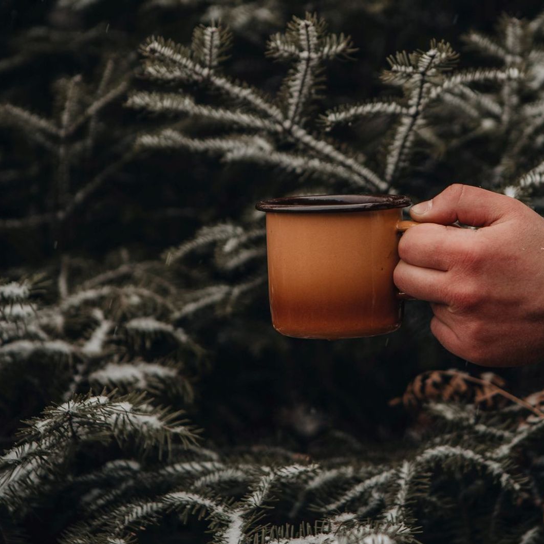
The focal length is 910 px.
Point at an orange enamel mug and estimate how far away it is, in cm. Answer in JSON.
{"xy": [334, 264], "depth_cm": 51.8}
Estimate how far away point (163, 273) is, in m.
0.730
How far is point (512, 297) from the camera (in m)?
0.520
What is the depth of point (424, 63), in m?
0.577
